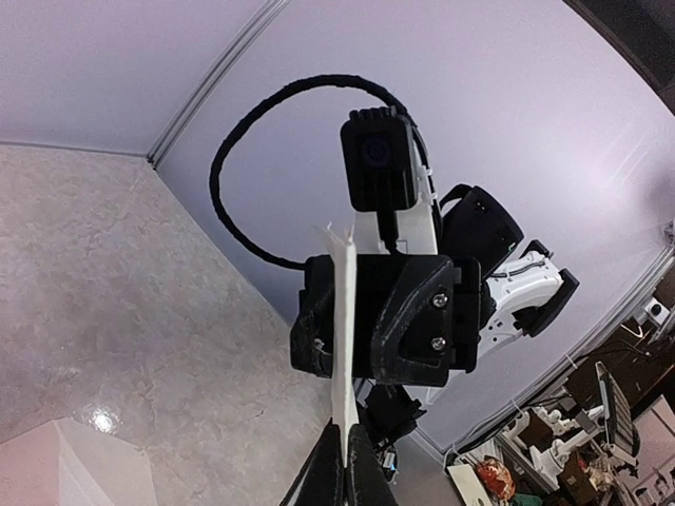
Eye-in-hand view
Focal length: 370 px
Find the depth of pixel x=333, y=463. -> approx. 2.9in
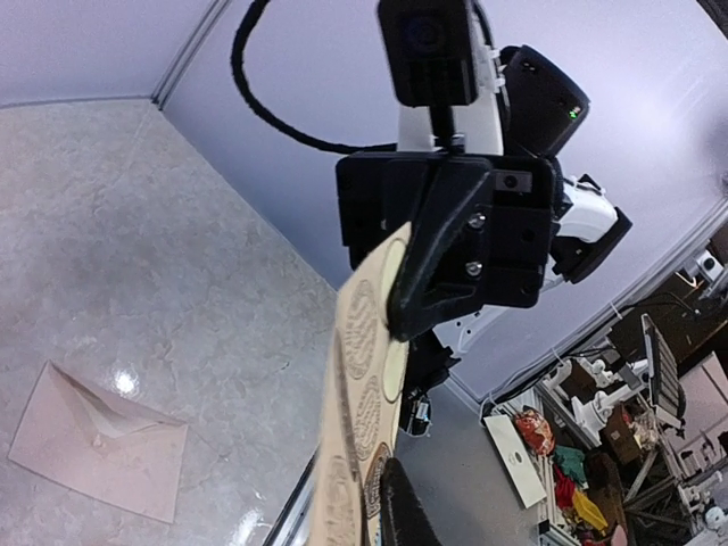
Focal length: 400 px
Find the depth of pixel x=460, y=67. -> approx. 5.3in
